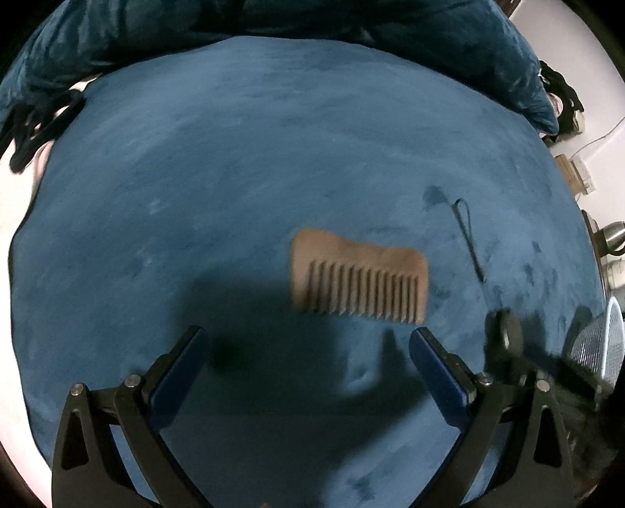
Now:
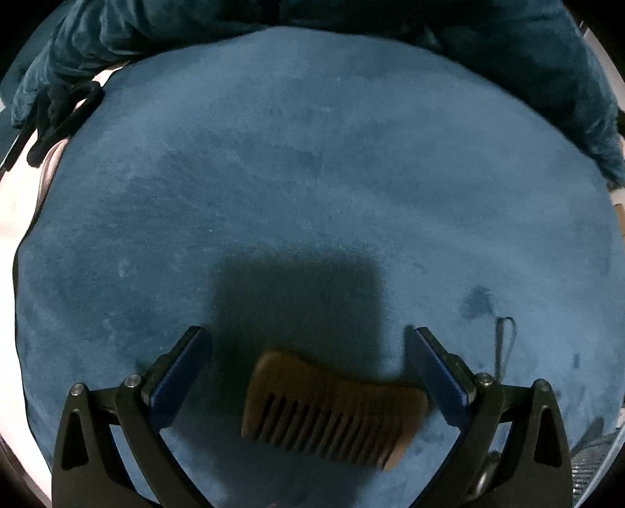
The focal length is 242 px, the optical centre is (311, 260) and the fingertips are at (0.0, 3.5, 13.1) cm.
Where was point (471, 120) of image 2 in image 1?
[408, 90]
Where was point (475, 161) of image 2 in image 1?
[419, 115]
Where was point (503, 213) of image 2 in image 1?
[446, 145]
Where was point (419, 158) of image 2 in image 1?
[374, 115]
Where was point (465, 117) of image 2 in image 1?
[403, 88]
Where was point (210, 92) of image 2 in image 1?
[198, 86]
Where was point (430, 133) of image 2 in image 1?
[379, 99]
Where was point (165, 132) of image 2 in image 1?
[165, 116]
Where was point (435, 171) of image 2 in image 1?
[387, 122]
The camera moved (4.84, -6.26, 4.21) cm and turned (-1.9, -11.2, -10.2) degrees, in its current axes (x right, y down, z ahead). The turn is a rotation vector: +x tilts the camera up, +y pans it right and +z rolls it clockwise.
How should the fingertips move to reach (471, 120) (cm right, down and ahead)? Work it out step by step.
Match in image 1: (408, 90)
Lens distortion: too large to triangulate
Depth by eye ≈ 17.1 cm
Right of the camera ≈ 16.1 cm
Down from the camera ≈ -14.0 cm
Offset = (right, down, depth) - fingertips = (16.1, -14.0, 17.1) - (0.0, 3.5, 13.1) = (16.1, -17.5, 4.0) cm
Would closing now pinch that exact spot? no
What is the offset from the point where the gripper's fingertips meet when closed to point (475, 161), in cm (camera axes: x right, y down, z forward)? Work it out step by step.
Match in image 1: (419, 115)
Lens distortion: too large to triangulate
Depth by eye ≈ 15.2 cm
Right of the camera ≈ 13.5 cm
Down from the camera ≈ -8.2 cm
Offset = (right, down, depth) - fingertips = (13.5, -8.2, 15.2) - (0.0, 3.5, 13.1) = (13.5, -11.7, 2.1) cm
Would closing now pinch that exact spot? no
